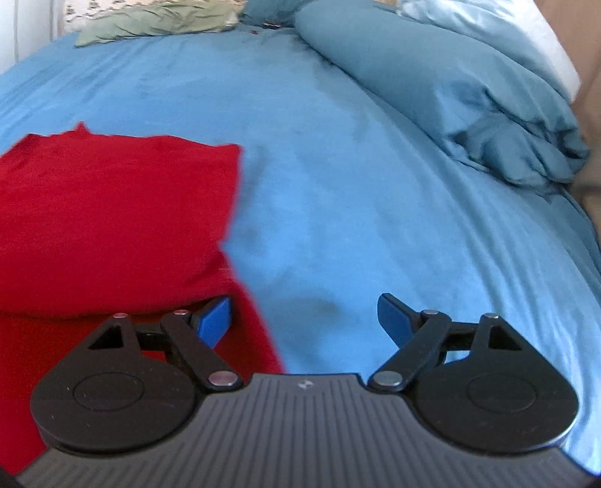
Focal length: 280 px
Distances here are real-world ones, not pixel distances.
<question>How far from point (462, 341) is point (271, 283)? No need to be exact. Reply in plain English.</question>
<answer>Around 12 cm.</answer>
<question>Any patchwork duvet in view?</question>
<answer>No.</answer>
<question>Please tell me the depth of the blue sheet at (357, 210) as seen from the camera. No need to be exact. Reply in plain English.</question>
<answer>It's about 24 cm away.</answer>
<question>Give a pixel on the bunched teal duvet, and its distance along the optical axis in centimeters.</question>
<answer>(450, 86), 30 cm</answer>
<question>How far does point (456, 215) lie from the point of view of this shot? No need to be exact. Reply in plain English.</question>
<answer>Point (456, 215) sits about 26 cm away.</answer>
